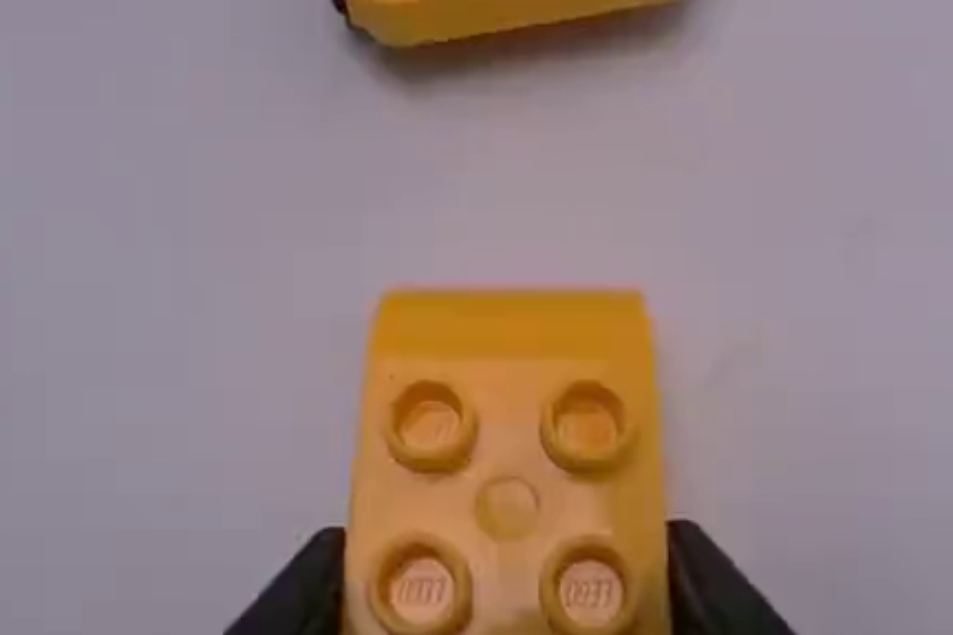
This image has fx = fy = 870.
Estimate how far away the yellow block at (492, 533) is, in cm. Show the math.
Physical size ≈ 3.1 cm
Edges: (349, 533), (662, 533)
Size in pixels = 662 - 349 = 313 px
Distance from the camera = focal length × physical size / size in pixels = 870 × 3.1 / 313 = 8.6 cm
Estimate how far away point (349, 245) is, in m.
0.129
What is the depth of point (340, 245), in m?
0.129
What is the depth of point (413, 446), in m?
0.091
